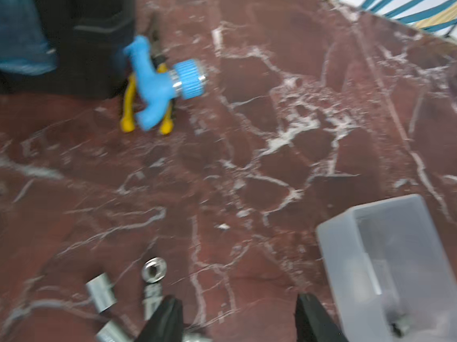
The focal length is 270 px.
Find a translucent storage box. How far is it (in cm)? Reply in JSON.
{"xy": [400, 302], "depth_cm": 32.8}
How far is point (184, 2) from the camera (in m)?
0.383
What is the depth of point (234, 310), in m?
0.262
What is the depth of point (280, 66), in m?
0.405
